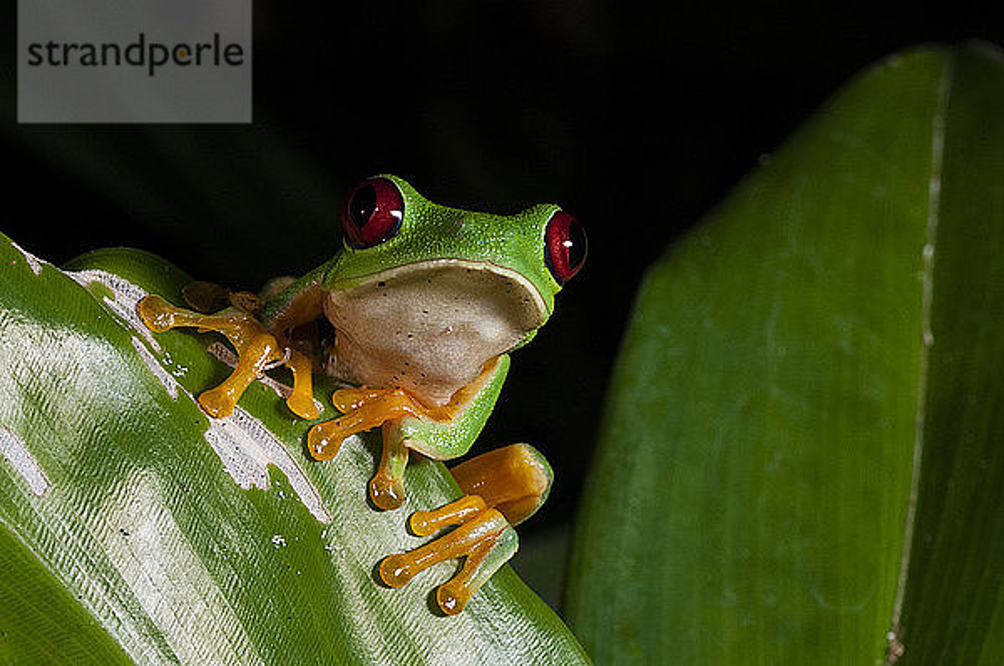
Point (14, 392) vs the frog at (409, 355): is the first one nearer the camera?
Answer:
Yep.
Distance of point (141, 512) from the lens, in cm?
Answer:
Roughly 11.9 cm from the viewpoint.
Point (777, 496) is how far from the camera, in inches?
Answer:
6.5 in or so.
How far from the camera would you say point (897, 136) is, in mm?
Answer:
188 mm from the camera.
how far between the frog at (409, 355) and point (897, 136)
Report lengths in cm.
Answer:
About 7.4 cm, straight-line.
